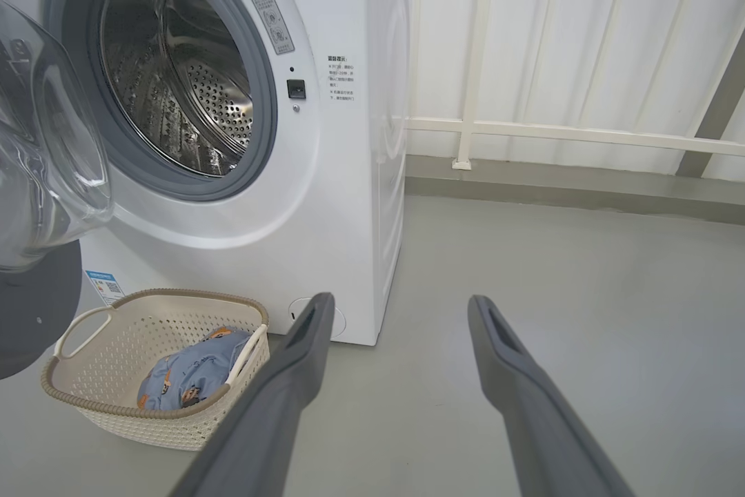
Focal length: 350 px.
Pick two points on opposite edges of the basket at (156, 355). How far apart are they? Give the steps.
Physical span ≈ 23.9 cm
Edges: (140, 441), (170, 289)
Apparent span = √((170 - 140)² + (441 - 289)²) = 155 px
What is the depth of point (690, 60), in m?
0.997
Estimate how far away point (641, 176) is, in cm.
121.9
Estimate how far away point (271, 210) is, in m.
0.511
